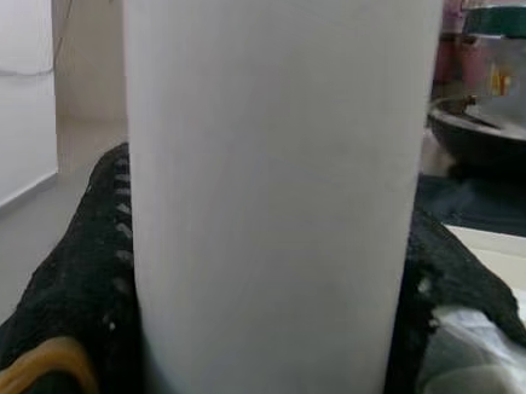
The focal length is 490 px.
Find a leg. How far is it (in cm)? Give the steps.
Position in the image: (281, 135)
Opposite edges: (128, 134), (421, 134)
Size in pixels = 421 - 128 = 293 px
True size ≈ 3.5 cm
Distance = focal length × true size / size in pixels = 490 × 3.5 / 293 = 5.9 cm
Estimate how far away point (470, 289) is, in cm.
6.0
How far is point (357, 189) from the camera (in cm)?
5.5
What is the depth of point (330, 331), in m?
0.056
